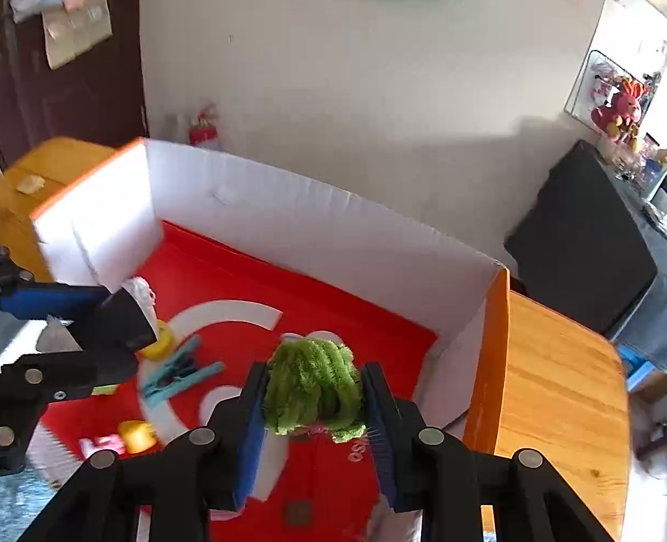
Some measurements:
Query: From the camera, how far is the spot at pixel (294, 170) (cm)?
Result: In camera coordinates, the spot at pixel (294, 170) has a depth of 138.6 cm.
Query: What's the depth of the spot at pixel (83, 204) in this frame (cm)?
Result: Seen from the camera, the spot at pixel (83, 204) lies at a depth of 18.2 cm.
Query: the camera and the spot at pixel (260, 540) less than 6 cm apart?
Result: no
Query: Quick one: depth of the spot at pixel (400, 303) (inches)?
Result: The spot at pixel (400, 303) appears at a camera distance of 9.2 in.
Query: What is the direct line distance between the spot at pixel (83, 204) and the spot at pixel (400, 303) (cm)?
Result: From the spot at pixel (83, 204) to the spot at pixel (400, 303) it is 23.6 cm.
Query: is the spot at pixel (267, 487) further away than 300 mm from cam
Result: no
